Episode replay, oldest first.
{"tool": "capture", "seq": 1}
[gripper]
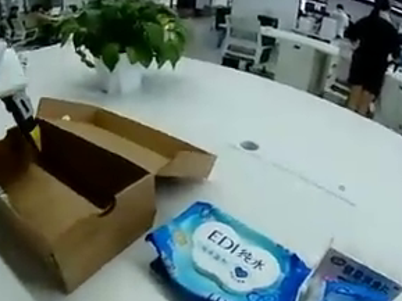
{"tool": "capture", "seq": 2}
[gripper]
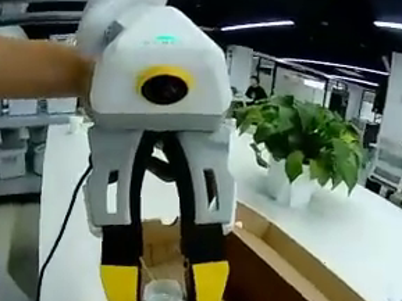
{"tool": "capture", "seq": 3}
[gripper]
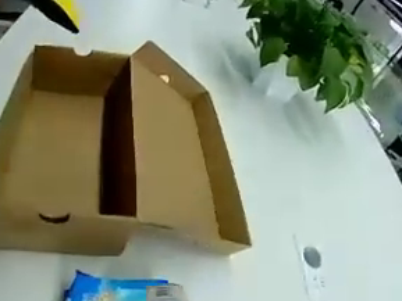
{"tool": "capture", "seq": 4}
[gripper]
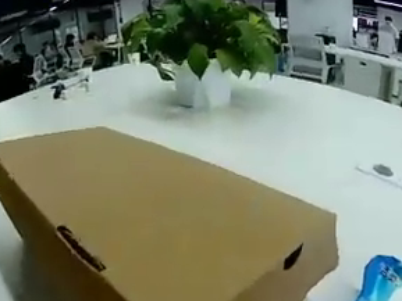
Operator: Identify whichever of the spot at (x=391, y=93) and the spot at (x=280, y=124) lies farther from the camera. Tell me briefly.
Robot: Looks like the spot at (x=391, y=93).
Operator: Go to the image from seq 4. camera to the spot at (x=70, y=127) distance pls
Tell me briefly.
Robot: Maybe 69.8 centimeters.
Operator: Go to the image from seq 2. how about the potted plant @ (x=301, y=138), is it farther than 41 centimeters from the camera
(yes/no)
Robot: Yes
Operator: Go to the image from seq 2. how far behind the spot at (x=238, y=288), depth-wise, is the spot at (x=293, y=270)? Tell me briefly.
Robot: Depth difference is 7.3 centimeters.
